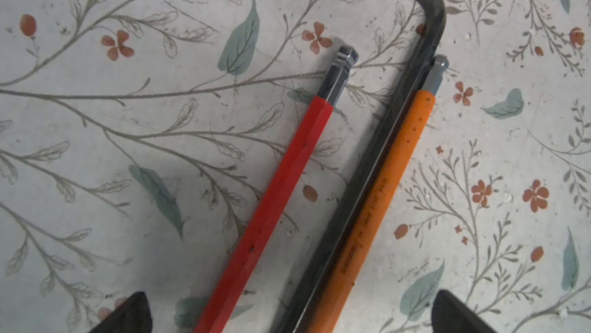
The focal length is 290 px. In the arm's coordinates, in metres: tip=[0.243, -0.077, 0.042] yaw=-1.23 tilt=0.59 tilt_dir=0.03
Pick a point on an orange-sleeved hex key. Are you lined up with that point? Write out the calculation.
Orange-sleeved hex key: pixel (401, 159)
Where the gripper would land: (271, 275)
Gap right in the picture ≈ 0.058 m
Gap up in the picture ≈ 0.048 m
Picture right, in the arm's axes = (cos(yaw), sin(yaw)) = (cos(-1.23), sin(-1.23)) = (0.334, -0.942)
Picture up, in the arm's axes = (-sin(yaw), cos(yaw)) = (0.942, 0.334)
Move = gap right × picture right + gap up × picture up = 0.058 × (0.334, -0.942) + 0.048 × (0.942, 0.334) = (0.065, -0.039) m
Target = tip + move = (0.243, -0.077) + (0.065, -0.039) = (0.308, -0.116) m
Length of the move = √(0.065² + (-0.039)²) = 0.076 m
Lined up (within 0.02 m)? 0.076 ≥ 0.02, so no
